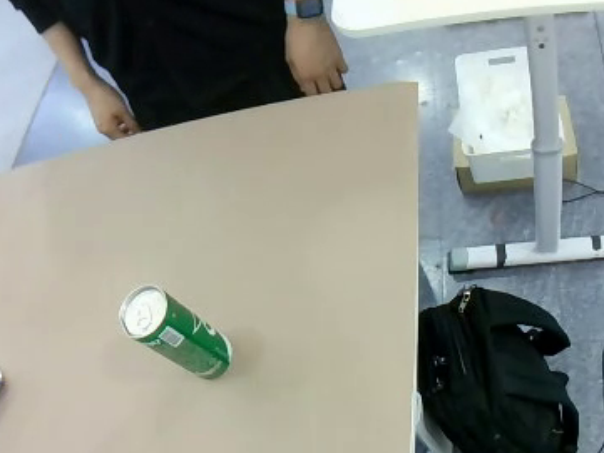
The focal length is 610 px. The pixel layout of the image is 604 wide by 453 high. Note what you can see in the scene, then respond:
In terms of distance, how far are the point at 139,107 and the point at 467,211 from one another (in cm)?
97.3

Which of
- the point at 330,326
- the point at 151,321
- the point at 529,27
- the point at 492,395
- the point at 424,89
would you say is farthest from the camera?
the point at 424,89

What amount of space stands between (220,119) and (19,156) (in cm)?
223.0

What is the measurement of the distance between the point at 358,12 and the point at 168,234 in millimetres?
424

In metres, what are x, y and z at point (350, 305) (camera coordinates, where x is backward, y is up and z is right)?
(-0.614, -0.081, 0.050)

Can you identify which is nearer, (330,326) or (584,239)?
(330,326)

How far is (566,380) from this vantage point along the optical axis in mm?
1189

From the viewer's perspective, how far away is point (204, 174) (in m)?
0.784

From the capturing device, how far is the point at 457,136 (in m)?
1.568

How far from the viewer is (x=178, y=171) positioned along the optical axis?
2.652 feet

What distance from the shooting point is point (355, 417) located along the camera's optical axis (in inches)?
21.72

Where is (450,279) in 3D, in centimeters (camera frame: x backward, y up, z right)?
(-154.2, -13.7, 39.0)

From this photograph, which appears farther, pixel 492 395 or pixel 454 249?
pixel 454 249

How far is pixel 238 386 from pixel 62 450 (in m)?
0.248

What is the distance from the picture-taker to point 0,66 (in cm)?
335.7

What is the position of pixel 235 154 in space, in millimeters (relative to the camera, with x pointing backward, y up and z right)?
(-782, 95, -87)

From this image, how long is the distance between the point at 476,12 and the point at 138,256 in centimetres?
56.0

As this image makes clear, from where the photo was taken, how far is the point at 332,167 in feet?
2.337

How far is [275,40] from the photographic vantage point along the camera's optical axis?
0.947 metres

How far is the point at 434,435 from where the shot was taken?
46.03 inches

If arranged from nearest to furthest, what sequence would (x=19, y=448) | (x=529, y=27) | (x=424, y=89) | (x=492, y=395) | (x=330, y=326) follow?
(x=330, y=326) → (x=19, y=448) → (x=529, y=27) → (x=492, y=395) → (x=424, y=89)

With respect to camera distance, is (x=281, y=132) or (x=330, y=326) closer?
(x=330, y=326)

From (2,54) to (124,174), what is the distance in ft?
10.649
